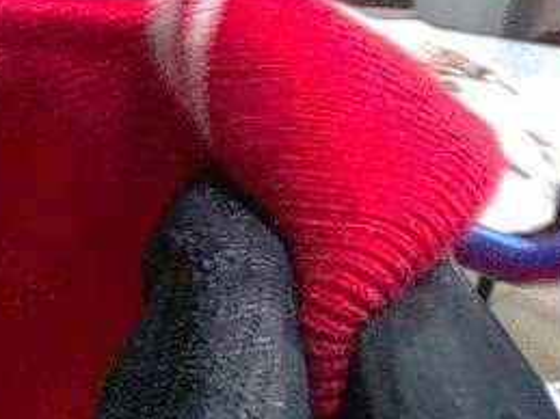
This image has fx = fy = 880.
(1) Please tell me the depth of the spot at (407,227) as seen from the camera.
Solution: Approximately 2.6 inches.
(2) Distance of the spot at (126,178) from the lens?
Solution: The camera is 3.6 inches from the spot at (126,178).
(3) distance from camera to the spot at (171,366)?
Solution: I'd estimate 2.4 inches.
(4) The spot at (554,160) from the spot at (407,227), distance?
Solution: roughly 25.7 inches
(5) For this image, determine the depth of the spot at (362,366).
Solution: The spot at (362,366) sits about 2.5 inches away.
(6) Could you check which is nearer to the camera, the spot at (301,152) or the spot at (554,160)?
Solution: I'd say the spot at (301,152).
(7) For this image, determine the depth of the spot at (236,167).
Solution: I'd estimate 2.9 inches.
